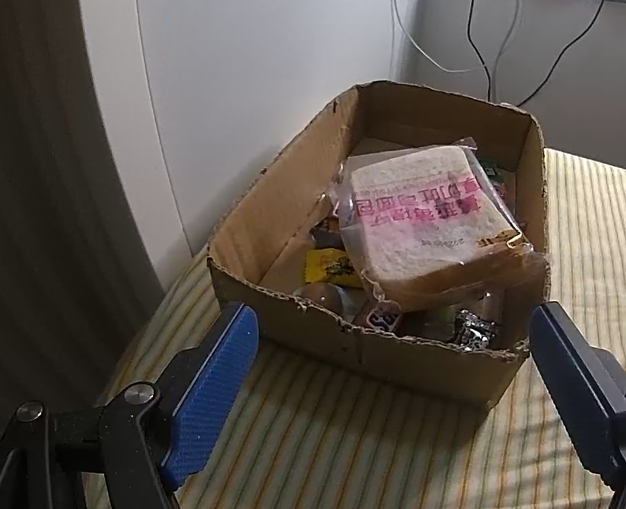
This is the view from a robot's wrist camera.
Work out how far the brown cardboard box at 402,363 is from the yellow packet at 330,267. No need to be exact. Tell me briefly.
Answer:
About 9 centimeters apart.
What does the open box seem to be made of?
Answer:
It seems to be made of cardboard.
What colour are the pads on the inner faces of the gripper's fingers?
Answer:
The pads on the gripper's fingers are blue.
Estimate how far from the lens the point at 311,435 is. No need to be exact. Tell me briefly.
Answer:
Roughly 20 centimeters from the viewpoint.
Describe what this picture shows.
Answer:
A gripper is reaching towards an open box on a striped cloth, with a wrapped piece of bread and several small packaged items inside.
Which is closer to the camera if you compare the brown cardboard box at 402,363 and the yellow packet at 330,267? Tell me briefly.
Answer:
The brown cardboard box.
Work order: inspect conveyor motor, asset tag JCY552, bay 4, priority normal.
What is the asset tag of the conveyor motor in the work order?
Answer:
JCY552
